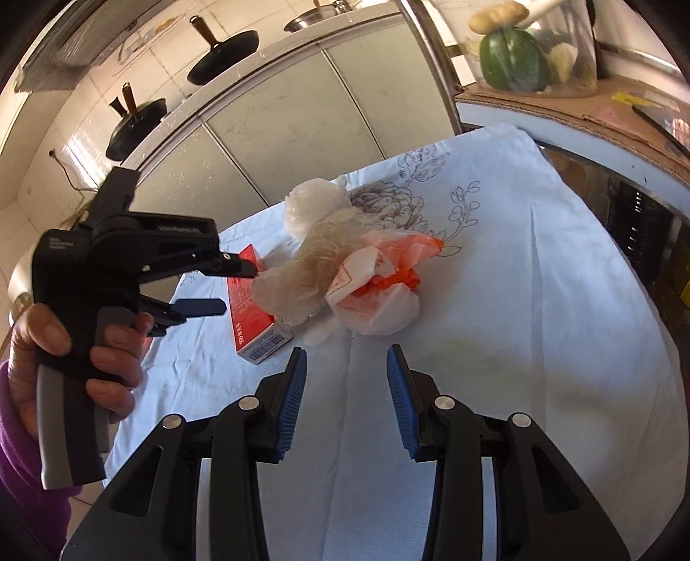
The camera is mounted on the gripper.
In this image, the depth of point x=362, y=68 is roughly 60 cm.
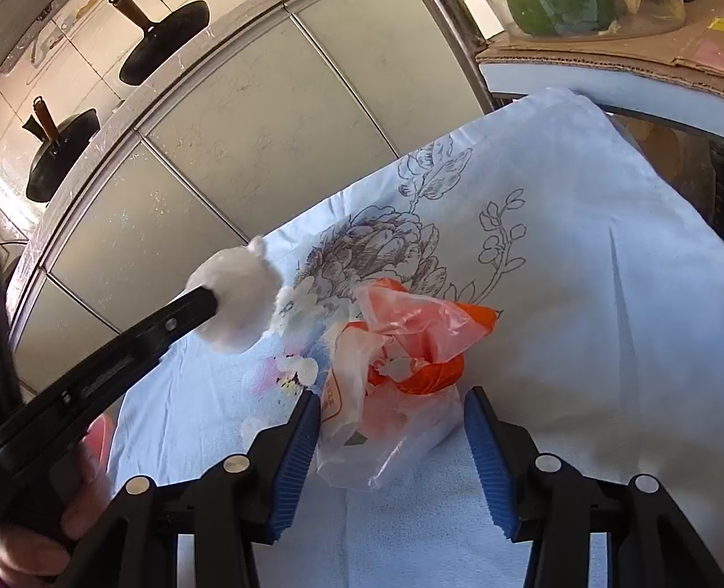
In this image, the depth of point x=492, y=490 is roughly 8 cm.
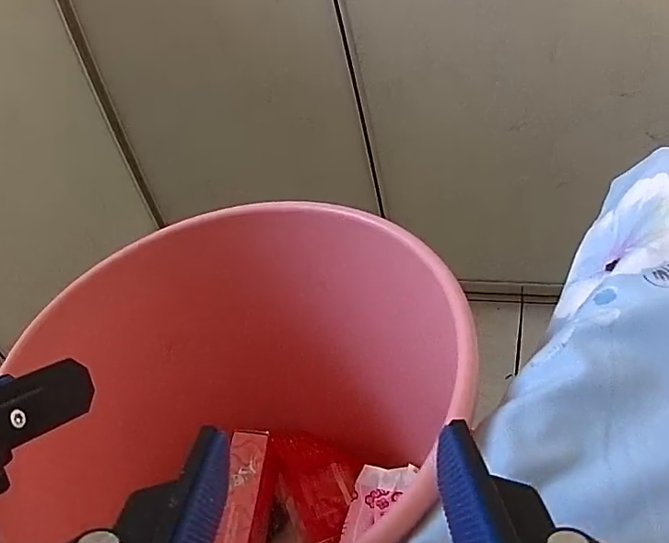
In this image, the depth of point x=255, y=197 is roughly 83 cm.
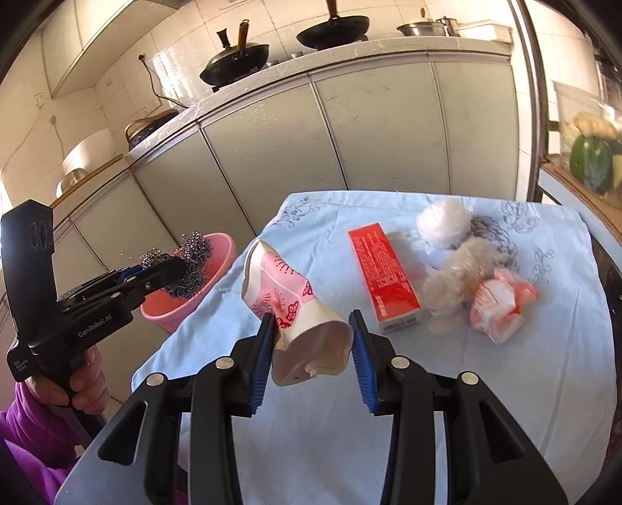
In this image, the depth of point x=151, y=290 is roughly 15 cm.
